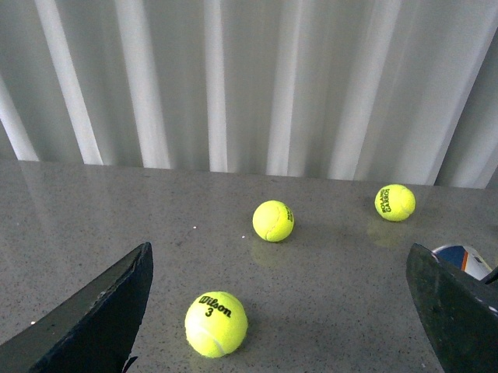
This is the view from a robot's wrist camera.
(1) What would it take, sideways and vertically, for the arm to point at the yellow ball @ (215, 318)?
A: left: 0.044 m; down: 0.209 m B: right: 0.044 m; up: 0.209 m C: right: 0.044 m; down: 0.209 m D: left: 0.044 m; up: 0.209 m
Solution: A
(2) In the approach direction, what's the distance between the fingertips and the yellow ball @ (215, 318)?
A: 0.062 m B: 0.137 m C: 0.092 m D: 0.041 m
Solution: B
